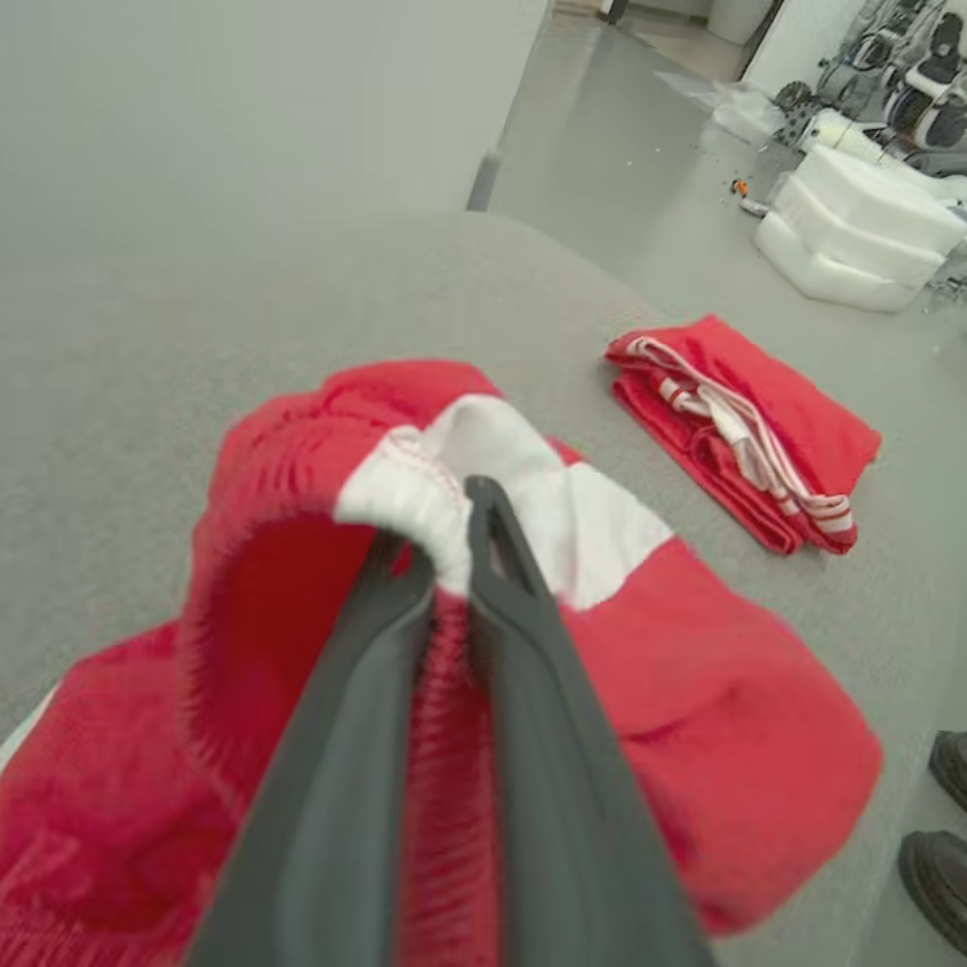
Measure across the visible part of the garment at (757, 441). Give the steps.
Physical size ≈ 16.0 cm
Endpoints: (619, 338), (850, 511)
Apparent size = √((850 − 619)² + (511 − 338)²) = 289 px
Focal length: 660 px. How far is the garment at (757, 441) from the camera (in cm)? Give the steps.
Distance = focal length × physical size ÷ apparent size = 660 × 16.0 ÷ 289 = 36.5 cm
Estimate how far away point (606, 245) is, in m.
1.732
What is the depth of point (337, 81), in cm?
76.6
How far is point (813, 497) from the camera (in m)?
0.361
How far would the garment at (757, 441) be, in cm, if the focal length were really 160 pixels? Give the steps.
Distance = focal length × physical size ÷ apparent size = 160 × 16.0 ÷ 289 = 8.9 cm
